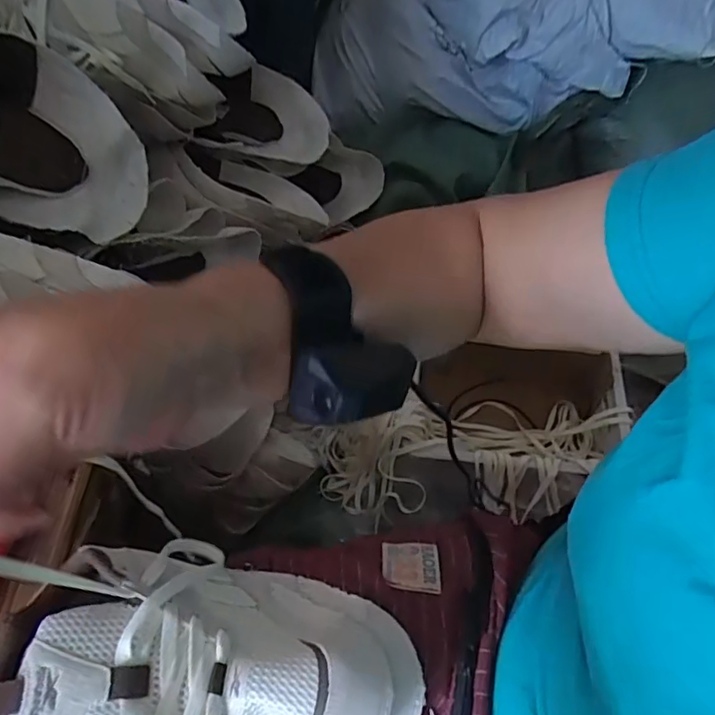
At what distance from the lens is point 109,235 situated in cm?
58.5

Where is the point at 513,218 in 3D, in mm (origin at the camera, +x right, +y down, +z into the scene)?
(89, -78, 338)

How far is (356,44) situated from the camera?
1.163m

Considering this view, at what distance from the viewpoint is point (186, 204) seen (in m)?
0.708

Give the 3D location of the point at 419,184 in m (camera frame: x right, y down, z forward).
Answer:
(0.112, -0.309, 1.074)

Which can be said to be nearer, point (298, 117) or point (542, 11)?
point (298, 117)

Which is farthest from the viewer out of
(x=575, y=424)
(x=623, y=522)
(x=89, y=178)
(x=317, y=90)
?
(x=317, y=90)

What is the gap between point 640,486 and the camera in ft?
0.780

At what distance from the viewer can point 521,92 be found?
1.051 meters

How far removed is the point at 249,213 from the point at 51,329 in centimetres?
57.7

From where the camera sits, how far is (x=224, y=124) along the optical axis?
841 millimetres

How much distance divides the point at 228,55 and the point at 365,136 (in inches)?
25.29

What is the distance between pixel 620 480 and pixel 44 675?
293mm

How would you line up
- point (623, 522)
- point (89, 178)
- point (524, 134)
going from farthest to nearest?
point (524, 134) > point (89, 178) > point (623, 522)

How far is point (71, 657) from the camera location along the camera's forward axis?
28.7 centimetres

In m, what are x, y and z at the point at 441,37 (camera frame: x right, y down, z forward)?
(0.151, -0.571, 1.086)

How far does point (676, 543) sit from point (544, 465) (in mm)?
534

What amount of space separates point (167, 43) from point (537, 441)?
0.676 metres

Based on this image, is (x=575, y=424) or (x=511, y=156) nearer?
(x=575, y=424)

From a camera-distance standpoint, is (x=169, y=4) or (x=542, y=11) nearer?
(x=169, y=4)

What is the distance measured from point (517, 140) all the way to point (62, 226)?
843 mm

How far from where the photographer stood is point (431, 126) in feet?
3.748

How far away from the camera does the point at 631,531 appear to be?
9.13 inches
